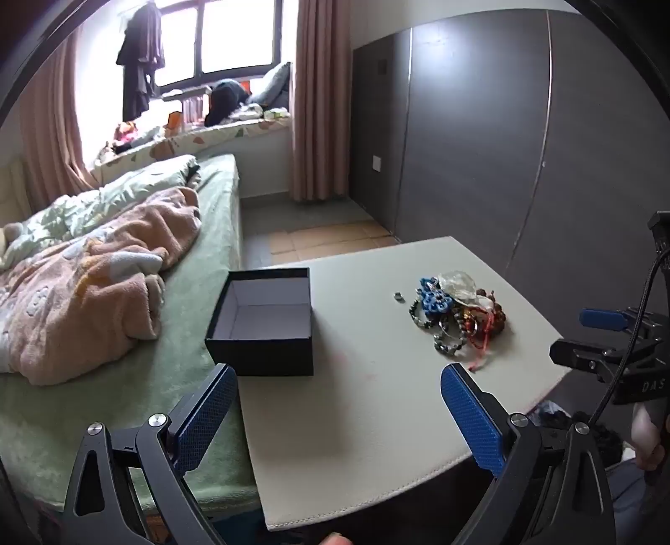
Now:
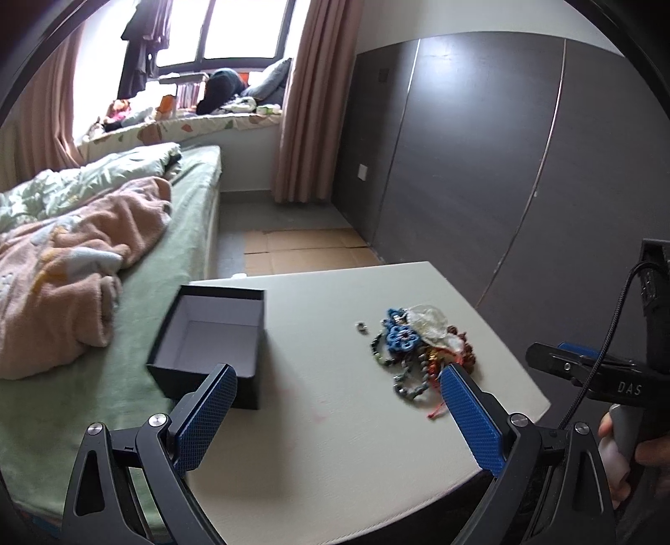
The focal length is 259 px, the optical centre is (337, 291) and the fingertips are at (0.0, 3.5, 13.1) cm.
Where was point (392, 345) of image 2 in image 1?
[428, 308]
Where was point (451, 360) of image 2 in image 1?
[483, 318]
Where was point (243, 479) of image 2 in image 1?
[303, 439]
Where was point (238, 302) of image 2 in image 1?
[284, 281]
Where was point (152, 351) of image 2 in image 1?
[211, 329]
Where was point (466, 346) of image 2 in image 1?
[496, 305]
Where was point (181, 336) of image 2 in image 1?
[231, 320]
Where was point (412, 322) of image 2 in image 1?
[444, 286]
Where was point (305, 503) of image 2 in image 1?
[362, 457]
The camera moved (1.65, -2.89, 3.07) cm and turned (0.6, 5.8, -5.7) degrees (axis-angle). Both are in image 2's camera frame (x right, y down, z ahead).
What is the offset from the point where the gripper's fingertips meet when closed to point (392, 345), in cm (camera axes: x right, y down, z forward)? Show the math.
In image 1: (428, 308)
Lens distortion: small
Without the rotation = (428, 308) rotated by (-0.6, -5.8, 5.7) degrees = (397, 318)
Disparity in y = 318 - 345 = -27 px
Pixels from centre = 318 - 291 = 27 px
Depth = (focal length * move down - pixels from centre * move ahead) / disparity = (259 * (-2.89) - 27 * 3.07) / (-27) = (-748.51 - 82.89) / (-27) = -831.4 / (-27) = 30.8 cm
Right of the camera ~ 6.8 cm
Down from the camera ~ 6.6 cm
Offset = (right, down, depth) - fingertips = (6.8, 6.6, 30.8) - (0.0, 3.5, 13.1) = (6.8, 3.1, 17.7) cm
Would closing now pinch that exact spot? no
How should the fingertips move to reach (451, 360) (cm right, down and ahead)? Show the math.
In image 1: (483, 318)
Lens distortion: too large to triangulate
Estimated depth ~ 28.5 cm
Right of the camera ~ 14.0 cm
Down from the camera ~ 8.4 cm
Offset = (right, down, depth) - fingertips = (14.0, 8.4, 28.5) - (0.0, 3.5, 13.1) = (14.0, 4.9, 15.4) cm
Would closing now pinch that exact spot? no
